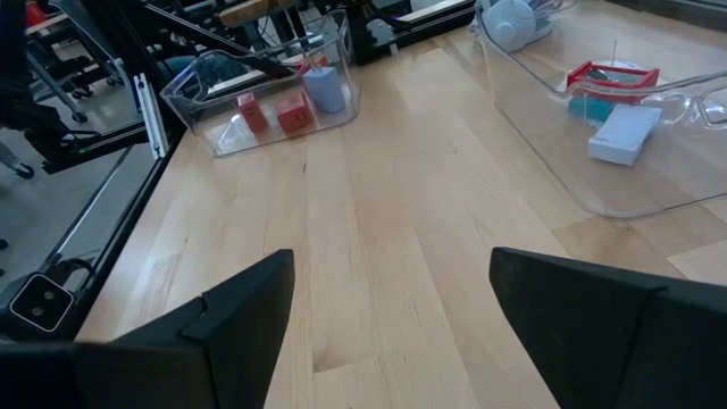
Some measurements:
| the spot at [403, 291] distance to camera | 10.6in. |
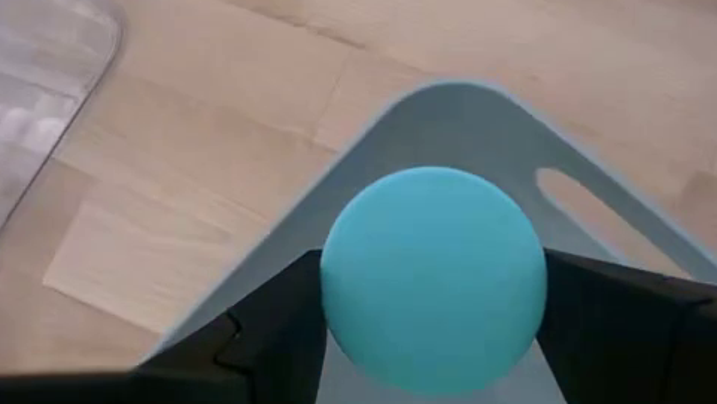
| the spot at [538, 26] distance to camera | 8.0in. |
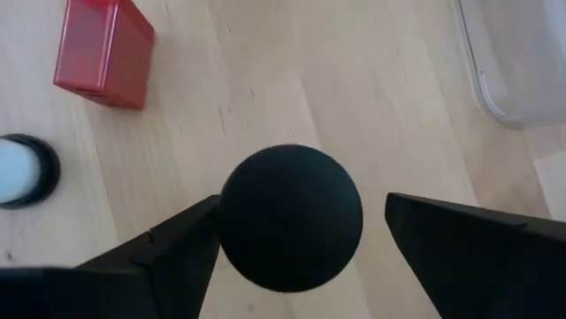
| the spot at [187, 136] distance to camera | 7.4in. |
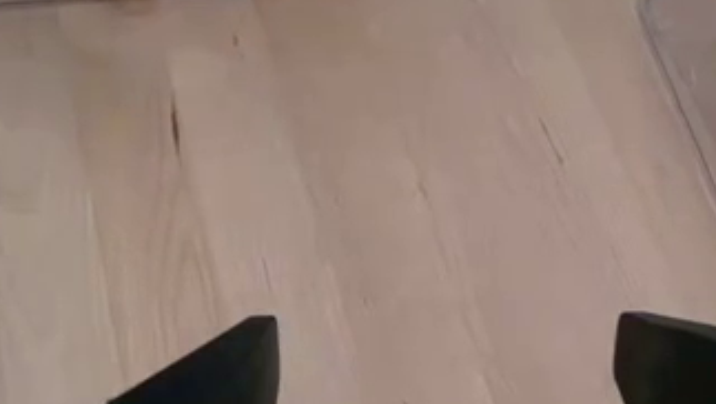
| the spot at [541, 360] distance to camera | 11.6in. |
